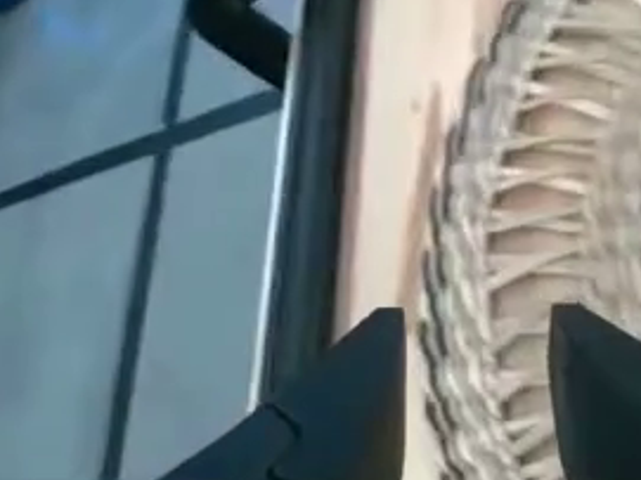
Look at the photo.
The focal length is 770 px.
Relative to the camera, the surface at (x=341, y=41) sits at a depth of 34.9cm.
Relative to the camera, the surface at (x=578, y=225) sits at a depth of 24.5cm.
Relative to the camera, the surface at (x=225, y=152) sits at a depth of 186.4cm.
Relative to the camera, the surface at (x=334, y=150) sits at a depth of 33.4cm.
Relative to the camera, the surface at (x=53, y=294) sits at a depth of 220.8cm.
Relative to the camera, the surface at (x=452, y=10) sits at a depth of 31.9cm.
